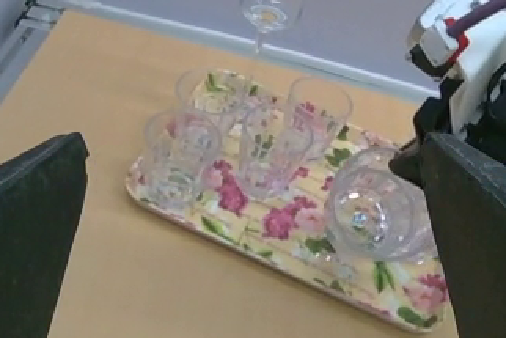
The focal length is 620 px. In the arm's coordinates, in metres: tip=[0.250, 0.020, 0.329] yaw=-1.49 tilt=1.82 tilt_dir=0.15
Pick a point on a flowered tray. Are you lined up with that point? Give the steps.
Flowered tray: at (278, 233)
Where the gripper would land if it went straight down: below the picture
Offset right in the picture: about 0.091 m
Offset up in the picture: about 0.245 m
Picture right, in the arm's axes = (cos(yaw), sin(yaw)) = (cos(-1.49), sin(-1.49)) = (0.081, -0.997)
Picture up, in the arm's axes = (-sin(yaw), cos(yaw)) = (0.997, 0.081)
Move = offset right * picture right + offset up * picture up = 0.091 * (0.081, -0.997) + 0.245 * (0.997, 0.081) = (0.252, -0.071) m
Target = tip + move = (0.250, 0.020) + (0.252, -0.071) = (0.502, -0.051) m
Length of the move = sqrt(0.252^2 + (-0.071)^2) = 0.262 m
Lined up (within 0.02 m)? 0.262 >= 0.02, so no
